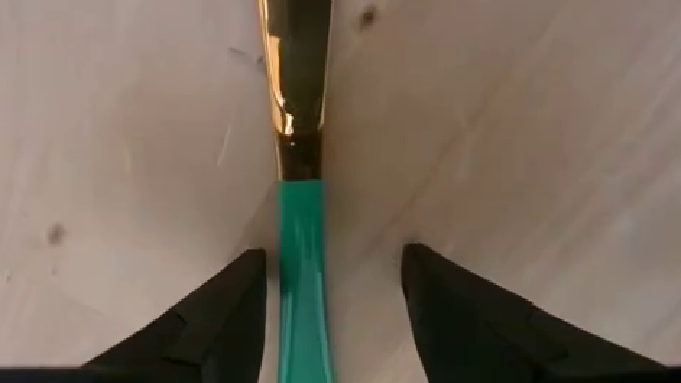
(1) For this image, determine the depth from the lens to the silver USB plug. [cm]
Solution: not in view
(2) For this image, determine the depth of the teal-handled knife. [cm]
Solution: approximately 8.1 centimetres
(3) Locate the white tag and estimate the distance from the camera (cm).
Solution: white tag not found
